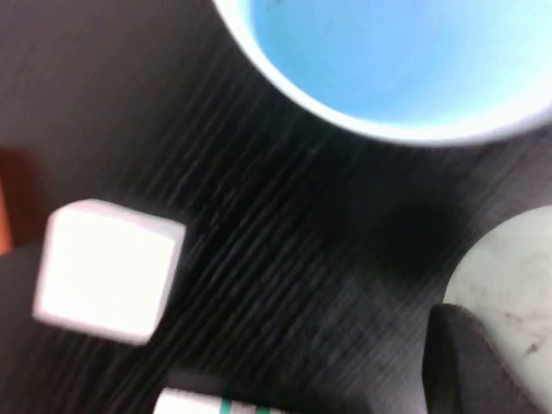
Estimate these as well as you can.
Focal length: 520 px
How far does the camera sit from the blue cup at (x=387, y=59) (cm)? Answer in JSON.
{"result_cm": 15.9}

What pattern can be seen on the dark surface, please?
Fine diagonal streaks

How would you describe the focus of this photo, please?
The photo is rather soft, with much of the scene blurry.

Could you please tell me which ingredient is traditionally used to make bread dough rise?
Yeast

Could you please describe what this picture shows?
It is a close-up of a dark, streaked surface with a white block, part of a round container that is blue inside, a pale rounded object at the right and a few other items cut off at the edges.

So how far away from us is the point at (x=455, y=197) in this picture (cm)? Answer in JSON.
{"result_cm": 18.1}

